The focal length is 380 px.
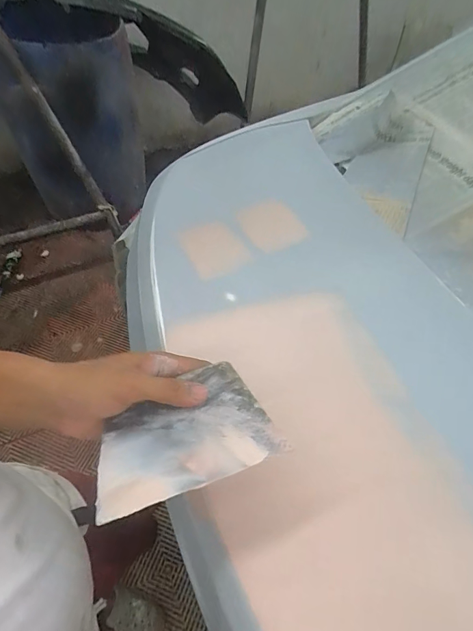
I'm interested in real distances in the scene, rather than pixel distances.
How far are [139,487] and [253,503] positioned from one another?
11.2 cm

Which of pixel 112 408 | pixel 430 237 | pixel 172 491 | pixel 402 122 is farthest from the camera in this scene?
pixel 402 122

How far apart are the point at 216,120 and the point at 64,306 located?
127.2 cm

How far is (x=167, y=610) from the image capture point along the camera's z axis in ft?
3.677

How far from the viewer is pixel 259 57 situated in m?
1.578

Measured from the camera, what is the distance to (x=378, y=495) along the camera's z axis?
1.123 ft

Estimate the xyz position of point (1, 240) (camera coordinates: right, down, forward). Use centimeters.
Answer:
(-92.4, -29.5, 151.0)

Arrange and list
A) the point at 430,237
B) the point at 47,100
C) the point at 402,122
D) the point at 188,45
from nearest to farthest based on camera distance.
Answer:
the point at 430,237 → the point at 402,122 → the point at 47,100 → the point at 188,45

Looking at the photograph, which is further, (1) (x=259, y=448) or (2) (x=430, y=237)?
(2) (x=430, y=237)

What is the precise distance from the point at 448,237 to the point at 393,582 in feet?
1.317

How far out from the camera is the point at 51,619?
31.2cm

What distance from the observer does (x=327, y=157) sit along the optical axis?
2.135 feet

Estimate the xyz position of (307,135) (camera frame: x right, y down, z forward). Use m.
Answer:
(0.126, -0.317, 0.675)

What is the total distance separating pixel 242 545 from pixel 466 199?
1.646 ft

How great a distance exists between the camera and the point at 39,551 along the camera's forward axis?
326 mm

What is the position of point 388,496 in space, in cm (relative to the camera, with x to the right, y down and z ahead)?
(13.6, 16.2, 34.3)

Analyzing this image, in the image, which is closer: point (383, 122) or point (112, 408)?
point (112, 408)

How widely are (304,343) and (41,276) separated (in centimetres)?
171.0

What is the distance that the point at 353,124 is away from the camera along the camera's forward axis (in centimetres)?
67.7

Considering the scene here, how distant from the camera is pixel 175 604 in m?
1.126

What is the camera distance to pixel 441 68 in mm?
661

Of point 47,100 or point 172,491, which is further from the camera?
point 47,100

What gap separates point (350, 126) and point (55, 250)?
5.377 feet
